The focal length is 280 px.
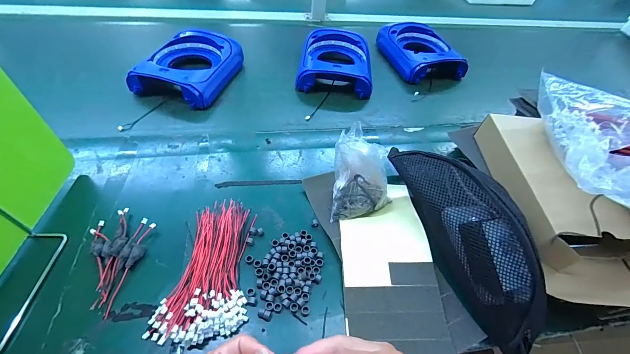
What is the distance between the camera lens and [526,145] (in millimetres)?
440

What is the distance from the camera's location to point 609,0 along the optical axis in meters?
1.306

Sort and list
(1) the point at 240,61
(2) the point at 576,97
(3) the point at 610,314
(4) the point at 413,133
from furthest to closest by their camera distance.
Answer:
(1) the point at 240,61
(4) the point at 413,133
(2) the point at 576,97
(3) the point at 610,314

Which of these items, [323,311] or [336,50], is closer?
[323,311]

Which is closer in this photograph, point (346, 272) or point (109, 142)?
point (346, 272)

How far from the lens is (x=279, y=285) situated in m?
0.356

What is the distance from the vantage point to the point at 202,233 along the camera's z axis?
39.0 centimetres

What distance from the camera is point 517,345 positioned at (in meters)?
0.320

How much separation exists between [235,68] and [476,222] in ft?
1.849

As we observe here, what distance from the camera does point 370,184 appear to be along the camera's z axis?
1.318 feet

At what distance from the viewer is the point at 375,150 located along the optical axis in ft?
1.284

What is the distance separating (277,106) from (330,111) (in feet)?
0.379

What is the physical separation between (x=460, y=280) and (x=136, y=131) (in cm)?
57.5

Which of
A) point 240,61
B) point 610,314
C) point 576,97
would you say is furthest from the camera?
point 240,61

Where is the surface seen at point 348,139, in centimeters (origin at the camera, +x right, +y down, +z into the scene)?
(4.8, -5.3, 40.7)

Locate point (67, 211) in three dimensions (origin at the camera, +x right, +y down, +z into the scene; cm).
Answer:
(-36.2, 5.0, 41.5)

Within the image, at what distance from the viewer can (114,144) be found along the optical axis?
1.603 ft

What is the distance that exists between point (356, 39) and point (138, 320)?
71.6 cm

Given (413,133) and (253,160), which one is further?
(413,133)

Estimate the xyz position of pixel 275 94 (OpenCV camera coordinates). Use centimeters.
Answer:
(-8.9, -18.5, 63.7)

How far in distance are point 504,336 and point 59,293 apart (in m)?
0.523

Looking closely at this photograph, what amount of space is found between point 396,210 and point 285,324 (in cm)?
22.7

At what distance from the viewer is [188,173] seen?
0.468 meters
